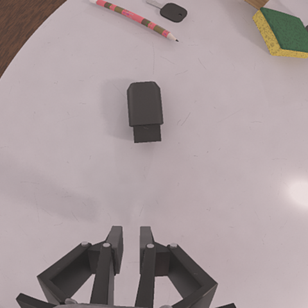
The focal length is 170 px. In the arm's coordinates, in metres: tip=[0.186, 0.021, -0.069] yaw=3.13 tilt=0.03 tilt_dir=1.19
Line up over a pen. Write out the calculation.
Pen: at (135, 18)
Going straight down, the gripper lands at: (133, 224)
Error right in the picture ≈ 0.005 m
Error up in the picture ≈ 0.212 m
Picture right, in the arm's axes = (cos(yaw), sin(yaw)) = (cos(3.13), sin(3.13)) = (-1.000, 0.012)
Picture up, in the arm's axes = (-sin(yaw), cos(yaw)) = (-0.012, -1.000)
Move = error right * picture right + error up * picture up = 0.005 * (-1.000, 0.012) + 0.212 * (-0.012, -1.000) = (-0.008, -0.212) m
Target = tip + move = (0.186, 0.021) + (-0.008, -0.212) = (0.178, -0.191) m
Distance to move = sqrt((-0.008)^2 + (-0.212)^2) = 0.212 m
Lined up before the move (within 0.02 m)? 0.212 >= 0.02, so no
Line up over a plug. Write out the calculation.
Plug: at (145, 111)
Going straight down, the gripper lands at: (133, 224)
Error right in the picture ≈ 0.012 m
Error up in the picture ≈ 0.106 m
Picture right, in the arm's axes = (cos(yaw), sin(yaw)) = (cos(3.13), sin(3.13)) = (-1.000, 0.012)
Picture up, in the arm's axes = (-sin(yaw), cos(yaw)) = (-0.012, -1.000)
Move = error right * picture right + error up * picture up = 0.012 * (-1.000, 0.012) + 0.106 * (-0.012, -1.000) = (-0.013, -0.106) m
Target = tip + move = (0.186, 0.021) + (-0.013, -0.106) = (0.173, -0.085) m
Distance to move = sqrt((-0.013)^2 + (-0.106)^2) = 0.107 m
Lined up before the move (within 0.02 m)? 0.107 >= 0.02, so no
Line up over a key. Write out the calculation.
Key: at (170, 11)
Going straight down, the gripper lands at: (133, 224)
Error right in the picture ≈ 0.043 m
Error up in the picture ≈ 0.229 m
Picture right, in the arm's axes = (cos(yaw), sin(yaw)) = (cos(3.13), sin(3.13)) = (-1.000, 0.012)
Picture up, in the arm's axes = (-sin(yaw), cos(yaw)) = (-0.012, -1.000)
Move = error right * picture right + error up * picture up = 0.043 * (-1.000, 0.012) + 0.229 * (-0.012, -1.000) = (-0.046, -0.228) m
Target = tip + move = (0.186, 0.021) + (-0.046, -0.228) = (0.140, -0.207) m
Distance to move = sqrt((-0.046)^2 + (-0.228)^2) = 0.233 m
Lined up before the move (within 0.02 m)? 0.233 >= 0.02, so no
